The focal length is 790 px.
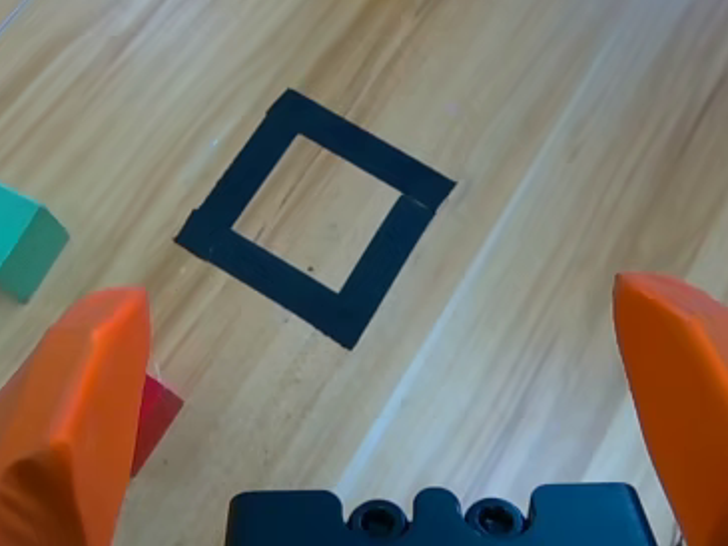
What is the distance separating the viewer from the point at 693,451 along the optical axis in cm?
11.1

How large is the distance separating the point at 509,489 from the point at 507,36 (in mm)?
237

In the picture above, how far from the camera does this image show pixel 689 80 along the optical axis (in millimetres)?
421

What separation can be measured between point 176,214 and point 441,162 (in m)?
0.136

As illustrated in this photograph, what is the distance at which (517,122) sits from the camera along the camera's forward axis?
1.343 feet

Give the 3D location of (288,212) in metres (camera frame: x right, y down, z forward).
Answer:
(-0.038, -0.030, 0.390)

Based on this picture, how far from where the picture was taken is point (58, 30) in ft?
1.376

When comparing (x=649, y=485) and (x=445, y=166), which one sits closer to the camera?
(x=649, y=485)

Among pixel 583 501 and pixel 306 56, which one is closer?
pixel 583 501

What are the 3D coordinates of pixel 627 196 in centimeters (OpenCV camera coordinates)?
(13.2, -3.9, 39.8)

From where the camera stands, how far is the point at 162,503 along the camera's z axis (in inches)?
13.57

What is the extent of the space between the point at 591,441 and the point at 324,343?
12.9cm

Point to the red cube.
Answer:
(154, 423)

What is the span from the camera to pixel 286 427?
0.357m

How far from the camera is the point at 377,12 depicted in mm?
428

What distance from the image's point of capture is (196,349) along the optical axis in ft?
1.204

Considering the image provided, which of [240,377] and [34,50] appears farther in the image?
[34,50]

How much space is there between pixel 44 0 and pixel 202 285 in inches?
7.56
